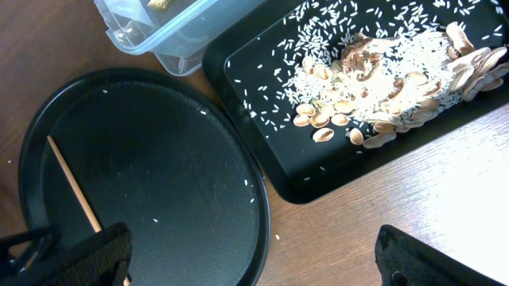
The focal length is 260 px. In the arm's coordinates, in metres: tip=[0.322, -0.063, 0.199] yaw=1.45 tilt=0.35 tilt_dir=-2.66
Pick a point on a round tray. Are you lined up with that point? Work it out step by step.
Round tray: at (156, 154)
Spot straight below the gripper: (290, 148)
Gap right in the picture ~ -0.170 m
Gap up in the picture ~ -0.014 m
Picture right, in the arm's axes = (cos(yaw), sin(yaw)) = (cos(1.45), sin(1.45)) = (0.121, 0.993)
Picture up, in the arm's axes = (-sin(yaw), cos(yaw)) = (-0.993, 0.121)
Move = gap right * picture right + gap up * picture up = -0.170 * (0.121, 0.993) + (-0.014) * (-0.993, 0.121) = (-0.007, -0.171) m
New position = tip + move = (0.322, -0.063) + (-0.007, -0.171) = (0.315, -0.234) m
Distance to move = sqrt((-0.007)**2 + (-0.171)**2) = 0.171 m
Lined up (within 0.02 m)? 0.171 >= 0.02, so no
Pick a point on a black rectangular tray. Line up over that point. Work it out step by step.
Black rectangular tray: at (294, 159)
Spot straight below the gripper: (290, 148)
Gap right in the picture ~ 0.004 m
Gap up in the picture ~ -0.012 m
Picture right, in the arm's axes = (cos(yaw), sin(yaw)) = (cos(1.45), sin(1.45)) = (0.121, 0.993)
Picture up, in the arm's axes = (-sin(yaw), cos(yaw)) = (-0.993, 0.121)
Move = gap right * picture right + gap up * picture up = 0.004 * (0.121, 0.993) + (-0.012) * (-0.993, 0.121) = (0.012, 0.003) m
New position = tip + move = (0.322, -0.063) + (0.012, 0.003) = (0.334, -0.060) m
Distance to move = sqrt(0.012**2 + 0.003**2) = 0.012 m
Lined up to begin with (within 0.02 m)? 0.012 < 0.02, so yes
